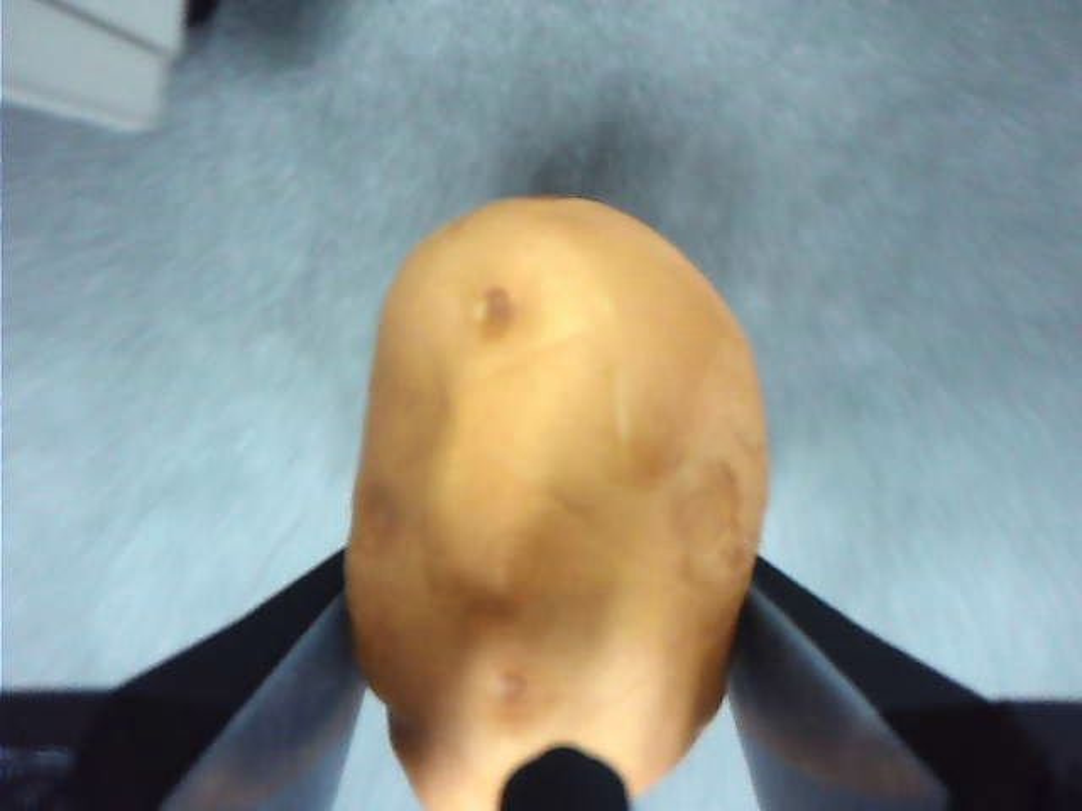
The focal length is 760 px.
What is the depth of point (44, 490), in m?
0.171
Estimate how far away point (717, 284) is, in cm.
15.2
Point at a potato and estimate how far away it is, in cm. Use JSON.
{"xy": [558, 506], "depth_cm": 7.9}
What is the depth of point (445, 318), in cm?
8.6
